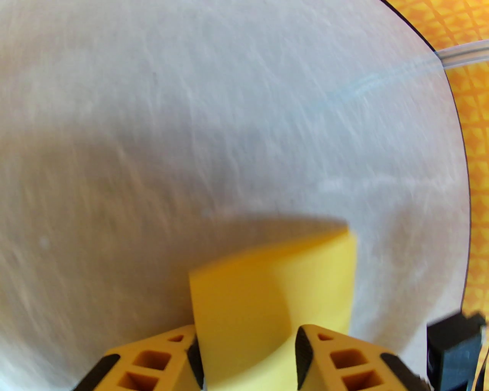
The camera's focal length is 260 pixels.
**Horizontal alignment with the black strip @ (106, 364) requires moving which way, left or right?**
That's left.

